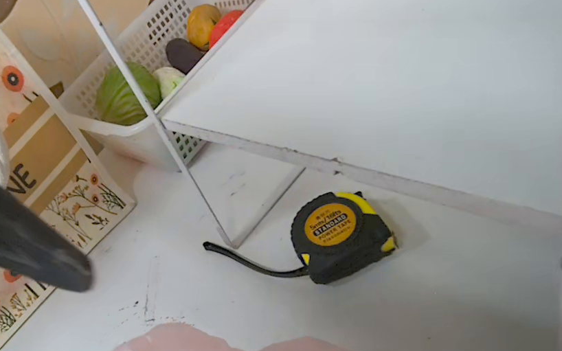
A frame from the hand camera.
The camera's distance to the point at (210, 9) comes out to 75.5 cm.
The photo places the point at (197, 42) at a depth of 74.6 cm.
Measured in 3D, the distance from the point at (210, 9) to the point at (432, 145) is 58.2 cm.
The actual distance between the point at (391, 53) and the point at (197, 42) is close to 48.7 cm.
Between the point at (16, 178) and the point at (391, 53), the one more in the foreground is the point at (391, 53).
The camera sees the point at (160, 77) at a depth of 68.7 cm.
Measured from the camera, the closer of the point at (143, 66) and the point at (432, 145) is the point at (432, 145).
